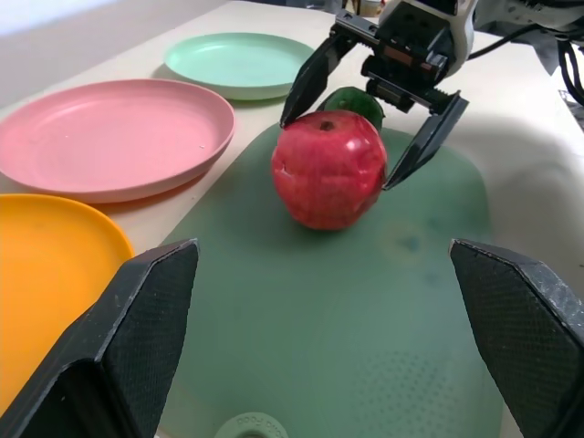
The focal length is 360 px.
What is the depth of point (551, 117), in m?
0.420
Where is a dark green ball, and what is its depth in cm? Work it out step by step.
Pixel: (354, 101)
Edges: (328, 96), (384, 115)
Span in the image = √((384 - 328)² + (115 - 96)²) = 59 px
Actual span ≈ 4.6 cm
Depth = focal length × actual span / span in the image = 360 × 4.6 / 59 = 28.1 cm
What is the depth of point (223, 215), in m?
0.258
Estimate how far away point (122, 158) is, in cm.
30.0
